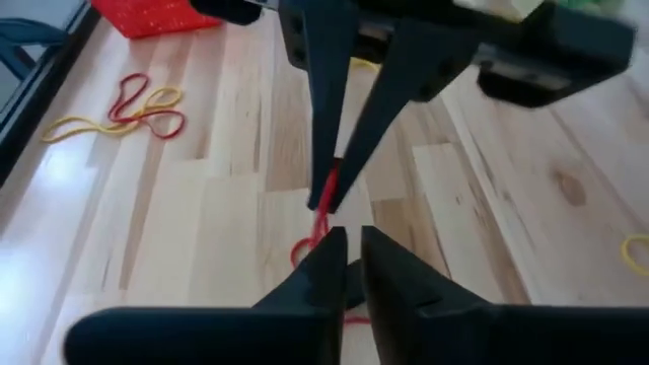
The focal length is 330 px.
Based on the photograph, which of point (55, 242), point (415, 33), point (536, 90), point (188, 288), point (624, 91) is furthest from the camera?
point (624, 91)

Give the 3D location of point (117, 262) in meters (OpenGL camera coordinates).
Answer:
(-0.154, -0.056, -0.239)

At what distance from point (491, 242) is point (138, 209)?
10.67 inches

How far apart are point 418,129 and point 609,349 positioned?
0.271 meters

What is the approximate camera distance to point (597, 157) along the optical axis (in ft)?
0.861

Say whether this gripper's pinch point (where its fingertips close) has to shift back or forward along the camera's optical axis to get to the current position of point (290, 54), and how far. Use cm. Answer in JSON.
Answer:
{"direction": "forward", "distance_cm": 4.2}

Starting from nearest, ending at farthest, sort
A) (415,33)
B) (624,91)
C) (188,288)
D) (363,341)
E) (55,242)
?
(415,33)
(363,341)
(188,288)
(55,242)
(624,91)

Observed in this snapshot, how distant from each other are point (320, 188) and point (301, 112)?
20.4 cm

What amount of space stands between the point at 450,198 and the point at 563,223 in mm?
79

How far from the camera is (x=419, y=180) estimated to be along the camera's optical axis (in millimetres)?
262

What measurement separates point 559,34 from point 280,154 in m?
0.216

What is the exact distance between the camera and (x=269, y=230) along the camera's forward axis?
0.246 metres

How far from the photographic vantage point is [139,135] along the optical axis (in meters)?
0.313

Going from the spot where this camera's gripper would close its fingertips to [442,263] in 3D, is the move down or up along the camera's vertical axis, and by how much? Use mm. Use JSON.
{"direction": "down", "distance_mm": 34}

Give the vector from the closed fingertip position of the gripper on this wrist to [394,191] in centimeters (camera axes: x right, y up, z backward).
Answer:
(4.4, 1.5, -14.9)

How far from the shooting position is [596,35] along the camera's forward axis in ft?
0.361

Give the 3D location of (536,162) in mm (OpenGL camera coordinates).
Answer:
(171, 18, -264)

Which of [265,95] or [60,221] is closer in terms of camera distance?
[60,221]

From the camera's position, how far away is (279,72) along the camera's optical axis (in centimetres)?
35.4

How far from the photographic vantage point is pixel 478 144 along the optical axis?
0.279 m

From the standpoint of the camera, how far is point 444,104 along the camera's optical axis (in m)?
0.309

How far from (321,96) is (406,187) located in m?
0.155

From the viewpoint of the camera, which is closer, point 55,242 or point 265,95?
point 55,242

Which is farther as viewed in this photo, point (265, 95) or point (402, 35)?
point (265, 95)

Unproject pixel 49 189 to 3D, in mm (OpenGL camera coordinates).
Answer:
(-241, -3, -282)

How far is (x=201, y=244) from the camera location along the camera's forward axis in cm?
24.3

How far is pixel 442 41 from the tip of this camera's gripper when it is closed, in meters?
0.075
